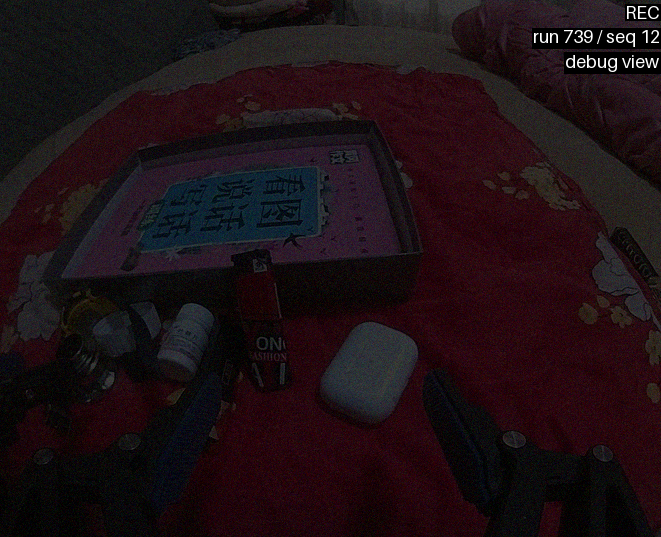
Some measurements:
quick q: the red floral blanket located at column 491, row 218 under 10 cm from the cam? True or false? false
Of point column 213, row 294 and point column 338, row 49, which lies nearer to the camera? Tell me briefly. Point column 213, row 294 sits closer.
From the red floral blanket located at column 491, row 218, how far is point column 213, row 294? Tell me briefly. Somewhere around 23.9 cm.
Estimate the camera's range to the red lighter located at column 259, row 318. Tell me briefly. Roughly 17.8 cm.
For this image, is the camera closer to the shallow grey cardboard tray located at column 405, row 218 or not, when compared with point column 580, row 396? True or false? false
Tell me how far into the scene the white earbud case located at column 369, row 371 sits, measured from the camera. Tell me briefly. 16.9 cm.
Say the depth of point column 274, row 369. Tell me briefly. Point column 274, row 369 sits about 17.6 cm away.
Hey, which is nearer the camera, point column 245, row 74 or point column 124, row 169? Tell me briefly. Point column 124, row 169 is in front.
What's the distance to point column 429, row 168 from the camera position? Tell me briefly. I'd say 33.0 cm.
